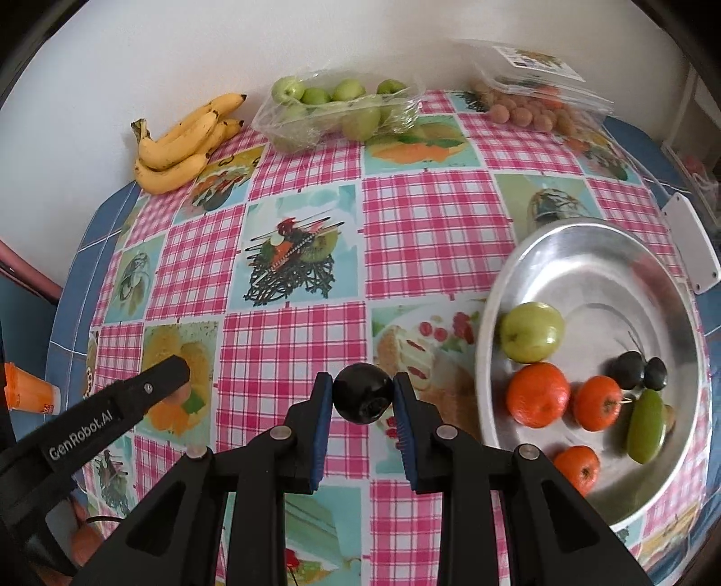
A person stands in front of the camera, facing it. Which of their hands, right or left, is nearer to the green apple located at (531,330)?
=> left
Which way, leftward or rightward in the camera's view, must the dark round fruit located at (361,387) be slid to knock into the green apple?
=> rightward
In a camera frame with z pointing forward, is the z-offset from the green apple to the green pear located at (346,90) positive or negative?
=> positive
